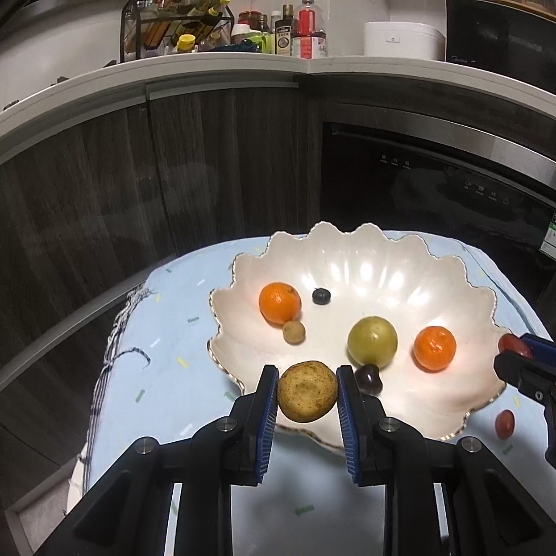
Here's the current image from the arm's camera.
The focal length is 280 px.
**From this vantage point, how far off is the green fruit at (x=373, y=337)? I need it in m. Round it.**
About 0.23 metres

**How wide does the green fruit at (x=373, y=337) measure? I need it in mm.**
About 46 millimetres

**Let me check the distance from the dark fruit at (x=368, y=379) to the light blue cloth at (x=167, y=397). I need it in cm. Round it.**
About 19 centimetres

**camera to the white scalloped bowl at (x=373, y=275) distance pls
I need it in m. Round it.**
About 0.34 metres

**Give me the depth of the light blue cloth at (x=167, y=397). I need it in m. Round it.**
About 0.23 metres

